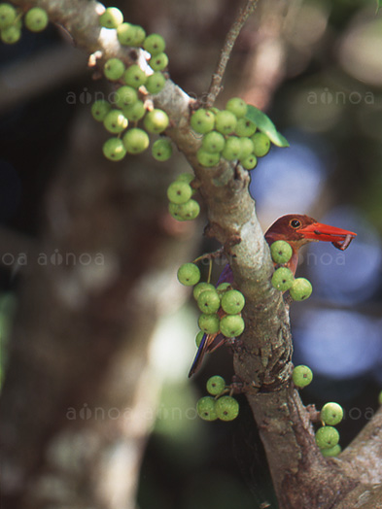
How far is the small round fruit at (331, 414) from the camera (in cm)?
674.8
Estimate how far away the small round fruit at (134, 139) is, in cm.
656.0
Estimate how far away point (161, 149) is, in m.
6.61
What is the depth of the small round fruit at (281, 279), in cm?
662.2
